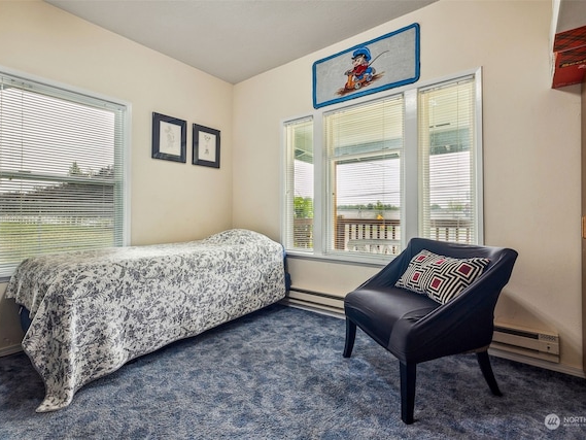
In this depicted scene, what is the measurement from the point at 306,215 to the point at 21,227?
247 cm

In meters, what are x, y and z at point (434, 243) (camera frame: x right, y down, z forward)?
(1.02, 0.17, 2.10)

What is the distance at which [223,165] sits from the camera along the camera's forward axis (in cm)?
372

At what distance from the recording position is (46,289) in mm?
1615

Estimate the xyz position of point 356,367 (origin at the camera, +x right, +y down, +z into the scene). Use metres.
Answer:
(0.42, 0.98, 1.92)

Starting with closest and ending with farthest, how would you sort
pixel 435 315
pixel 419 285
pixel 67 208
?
pixel 435 315, pixel 419 285, pixel 67 208

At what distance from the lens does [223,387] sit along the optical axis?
1.69 m

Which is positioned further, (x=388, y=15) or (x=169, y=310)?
(x=388, y=15)

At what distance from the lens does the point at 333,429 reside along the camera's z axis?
4.47 ft

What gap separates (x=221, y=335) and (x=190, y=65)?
9.63 ft

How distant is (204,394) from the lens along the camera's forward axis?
1.63m

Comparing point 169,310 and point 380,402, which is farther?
point 169,310

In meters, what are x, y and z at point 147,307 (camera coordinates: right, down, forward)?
(-0.98, 0.59, 1.94)

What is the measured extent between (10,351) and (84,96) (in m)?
2.10

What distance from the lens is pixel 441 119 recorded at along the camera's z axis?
7.92ft

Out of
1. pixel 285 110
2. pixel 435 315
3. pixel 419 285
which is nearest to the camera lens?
pixel 435 315

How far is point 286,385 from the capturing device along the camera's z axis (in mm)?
1712

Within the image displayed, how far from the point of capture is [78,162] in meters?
2.50

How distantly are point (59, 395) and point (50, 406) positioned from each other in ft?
0.20

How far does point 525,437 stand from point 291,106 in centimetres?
317

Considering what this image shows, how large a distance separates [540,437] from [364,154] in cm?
228

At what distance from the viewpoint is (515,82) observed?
2.04m

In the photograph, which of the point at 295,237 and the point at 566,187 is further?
the point at 295,237
